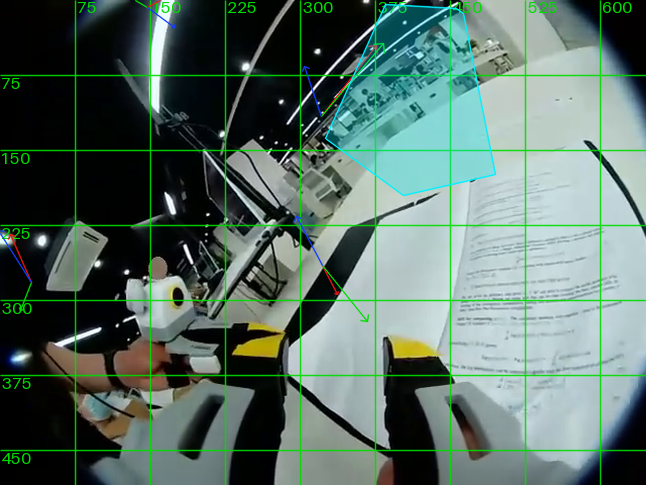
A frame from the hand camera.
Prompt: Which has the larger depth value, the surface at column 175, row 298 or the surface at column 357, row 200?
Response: The surface at column 357, row 200.

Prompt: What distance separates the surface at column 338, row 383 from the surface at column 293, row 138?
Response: 224.7 inches.

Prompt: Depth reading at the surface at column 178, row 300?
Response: 7.6 inches.

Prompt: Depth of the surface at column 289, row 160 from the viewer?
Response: 201.5 inches.

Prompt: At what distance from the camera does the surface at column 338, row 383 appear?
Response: 7.0 inches.

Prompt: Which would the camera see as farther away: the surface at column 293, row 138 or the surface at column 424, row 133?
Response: The surface at column 293, row 138.

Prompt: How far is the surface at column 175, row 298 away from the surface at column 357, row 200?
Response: 20.2 inches.

